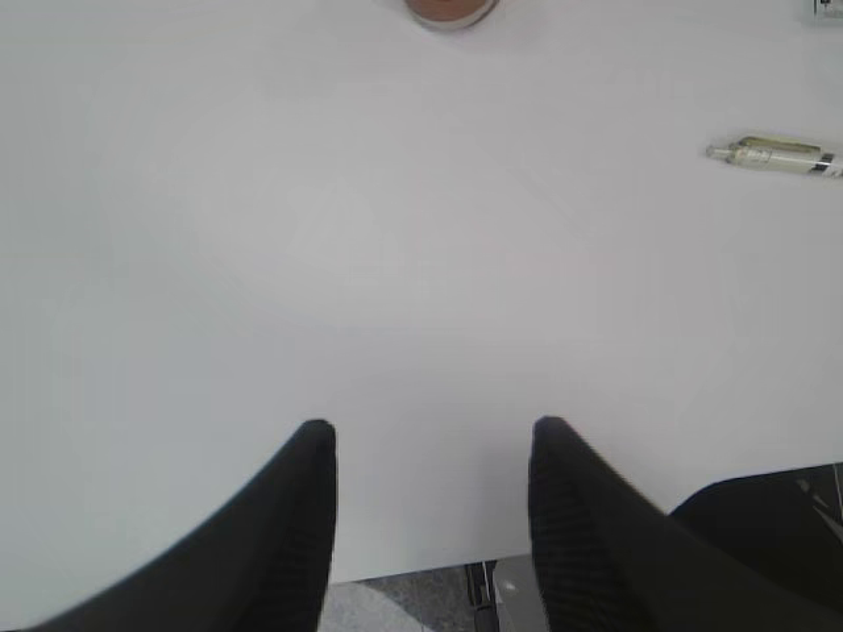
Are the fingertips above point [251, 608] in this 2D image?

Yes.

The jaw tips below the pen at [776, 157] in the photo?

Yes.

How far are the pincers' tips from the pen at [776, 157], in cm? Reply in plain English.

Straight-line range from the fingertips to the pen at [776, 157]: 30.4 cm.

